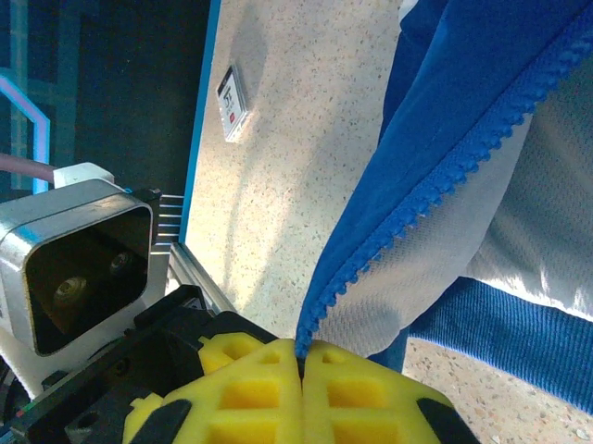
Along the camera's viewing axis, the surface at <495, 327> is 18 cm out.
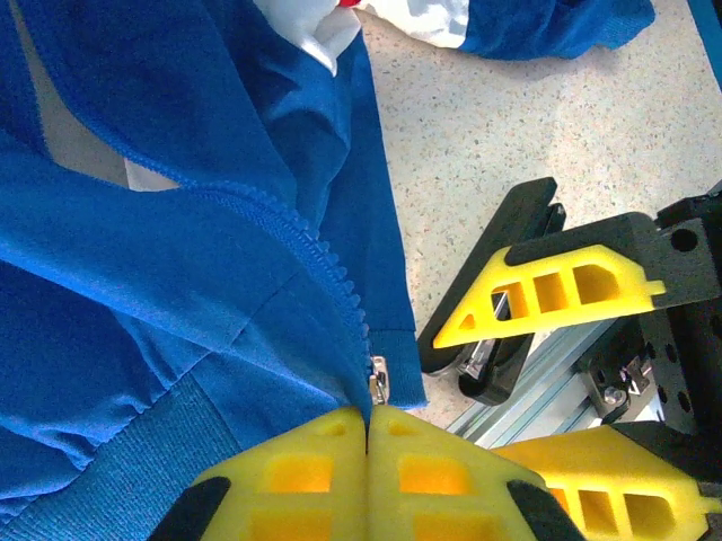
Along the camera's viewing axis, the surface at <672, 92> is 43 cm out.
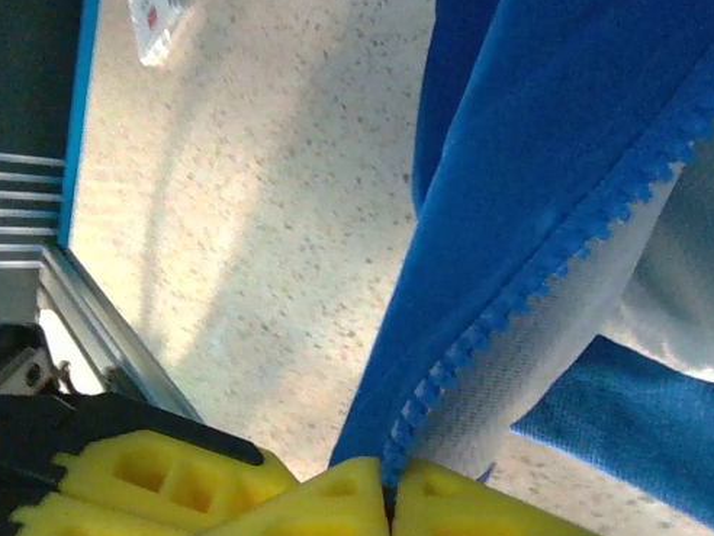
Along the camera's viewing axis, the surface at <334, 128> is 26 cm out.
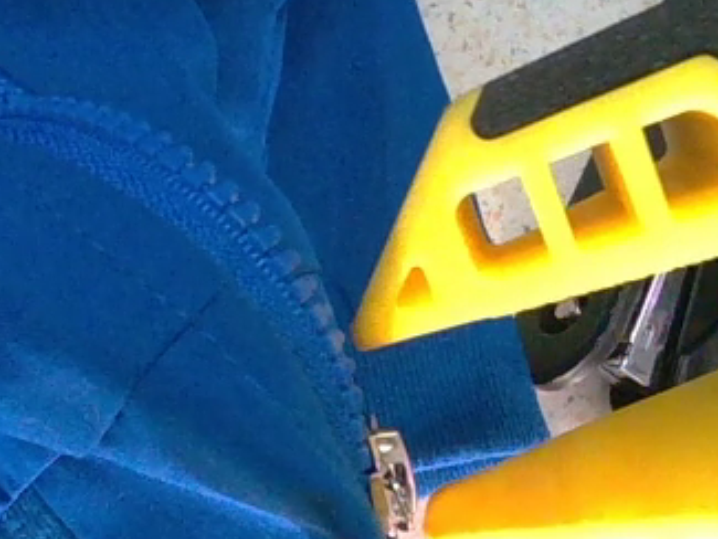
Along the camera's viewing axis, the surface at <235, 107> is 20 cm out.
